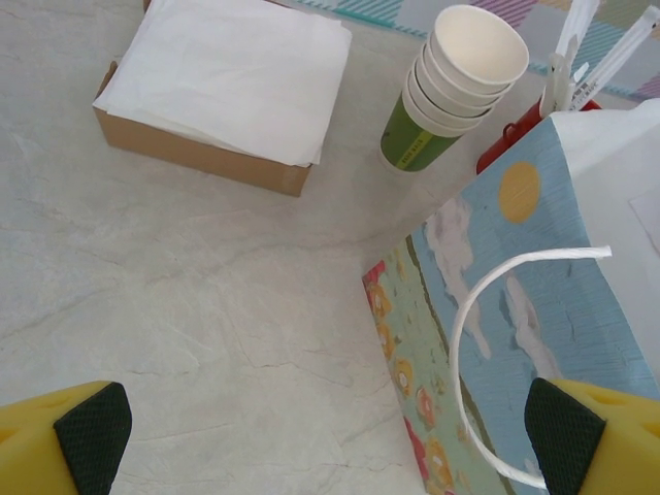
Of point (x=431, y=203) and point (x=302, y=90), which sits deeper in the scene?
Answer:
point (x=431, y=203)
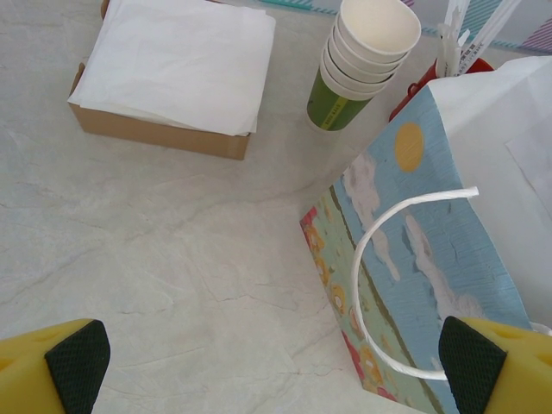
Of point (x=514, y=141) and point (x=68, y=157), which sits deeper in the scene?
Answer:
point (x=68, y=157)
